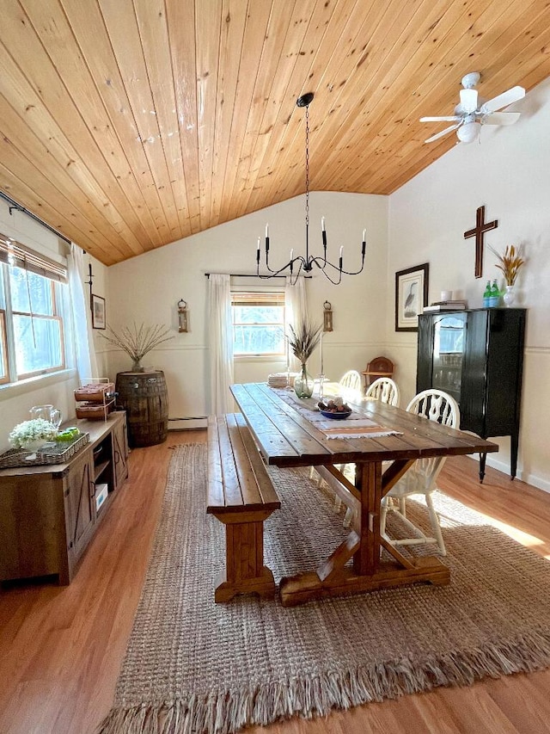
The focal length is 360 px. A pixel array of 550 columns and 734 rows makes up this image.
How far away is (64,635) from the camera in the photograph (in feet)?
4.92

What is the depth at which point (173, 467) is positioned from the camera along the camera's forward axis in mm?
3369

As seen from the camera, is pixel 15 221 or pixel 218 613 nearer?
pixel 218 613

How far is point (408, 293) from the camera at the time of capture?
14.9 ft

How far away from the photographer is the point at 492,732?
3.67 feet

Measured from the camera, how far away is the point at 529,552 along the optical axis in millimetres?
2021

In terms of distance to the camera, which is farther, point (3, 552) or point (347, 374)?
point (347, 374)

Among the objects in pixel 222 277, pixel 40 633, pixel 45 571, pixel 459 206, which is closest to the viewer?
pixel 40 633

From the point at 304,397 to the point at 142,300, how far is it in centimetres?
280

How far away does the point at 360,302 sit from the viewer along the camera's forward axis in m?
4.96

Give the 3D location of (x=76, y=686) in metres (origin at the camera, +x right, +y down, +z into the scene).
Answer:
(-0.71, 1.14, 1.28)

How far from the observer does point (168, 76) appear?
5.37ft

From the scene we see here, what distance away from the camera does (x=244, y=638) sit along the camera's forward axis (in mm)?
1471

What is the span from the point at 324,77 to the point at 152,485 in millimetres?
3150

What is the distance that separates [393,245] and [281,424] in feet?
12.6

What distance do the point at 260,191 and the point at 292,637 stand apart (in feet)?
12.7

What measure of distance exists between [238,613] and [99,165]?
252 cm

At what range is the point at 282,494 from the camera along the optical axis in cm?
281

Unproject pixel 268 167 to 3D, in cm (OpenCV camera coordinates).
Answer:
(-6, -182, 326)

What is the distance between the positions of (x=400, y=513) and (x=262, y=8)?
2.68 m

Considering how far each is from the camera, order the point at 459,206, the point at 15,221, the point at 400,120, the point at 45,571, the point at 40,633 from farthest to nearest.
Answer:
the point at 459,206 > the point at 400,120 > the point at 15,221 > the point at 45,571 > the point at 40,633

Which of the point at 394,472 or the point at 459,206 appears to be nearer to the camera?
the point at 394,472

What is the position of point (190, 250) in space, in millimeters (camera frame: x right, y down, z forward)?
(-1065, -1460, 4504)
